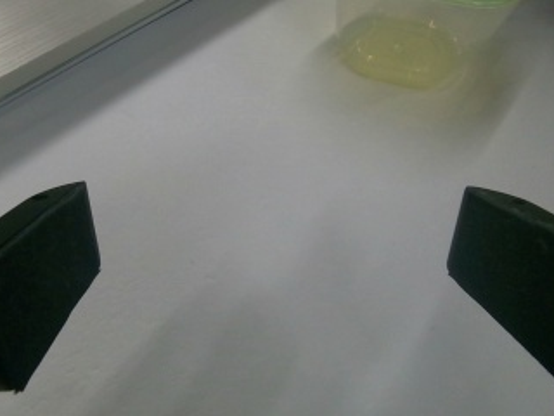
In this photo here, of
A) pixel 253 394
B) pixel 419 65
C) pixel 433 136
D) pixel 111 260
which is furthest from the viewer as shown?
pixel 419 65

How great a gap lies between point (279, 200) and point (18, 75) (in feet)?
0.476

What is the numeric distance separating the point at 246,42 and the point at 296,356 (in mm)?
181

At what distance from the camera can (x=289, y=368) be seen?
127 mm

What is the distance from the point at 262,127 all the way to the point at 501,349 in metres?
0.135

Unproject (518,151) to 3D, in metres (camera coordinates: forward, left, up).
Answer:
(0.194, -0.119, 0.028)

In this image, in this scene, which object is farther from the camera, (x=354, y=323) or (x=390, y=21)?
(x=390, y=21)

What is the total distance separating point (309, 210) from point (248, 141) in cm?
4.7

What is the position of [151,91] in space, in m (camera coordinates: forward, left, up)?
(0.196, 0.067, 0.063)

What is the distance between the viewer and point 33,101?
0.184m

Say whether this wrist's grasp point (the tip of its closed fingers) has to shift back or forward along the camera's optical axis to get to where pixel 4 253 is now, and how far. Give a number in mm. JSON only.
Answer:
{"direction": "back", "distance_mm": 53}

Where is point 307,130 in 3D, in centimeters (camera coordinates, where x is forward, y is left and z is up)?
(18.9, -1.5, 3.8)

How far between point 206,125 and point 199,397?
0.122 m

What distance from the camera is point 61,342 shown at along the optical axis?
0.406ft

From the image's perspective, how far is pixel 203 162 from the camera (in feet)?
0.567

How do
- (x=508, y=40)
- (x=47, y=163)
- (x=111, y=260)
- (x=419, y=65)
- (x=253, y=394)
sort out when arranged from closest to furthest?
(x=253, y=394)
(x=111, y=260)
(x=47, y=163)
(x=419, y=65)
(x=508, y=40)

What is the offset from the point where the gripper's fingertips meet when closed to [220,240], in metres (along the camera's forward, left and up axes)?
(0.040, 0.024, -0.011)

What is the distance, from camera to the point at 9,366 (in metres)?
0.059

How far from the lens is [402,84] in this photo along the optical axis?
21.5cm

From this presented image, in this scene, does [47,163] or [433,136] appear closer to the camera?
[47,163]

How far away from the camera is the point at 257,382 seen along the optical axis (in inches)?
4.87

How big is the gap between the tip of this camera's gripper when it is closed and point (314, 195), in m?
0.059

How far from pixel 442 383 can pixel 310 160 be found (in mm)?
103

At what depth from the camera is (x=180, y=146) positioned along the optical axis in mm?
177

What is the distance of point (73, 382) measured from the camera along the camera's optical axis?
11.7 cm

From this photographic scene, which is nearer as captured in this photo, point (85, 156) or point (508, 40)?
point (85, 156)

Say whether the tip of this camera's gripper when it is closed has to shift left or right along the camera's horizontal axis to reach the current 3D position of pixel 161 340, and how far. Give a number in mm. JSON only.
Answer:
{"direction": "left", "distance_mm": 41}
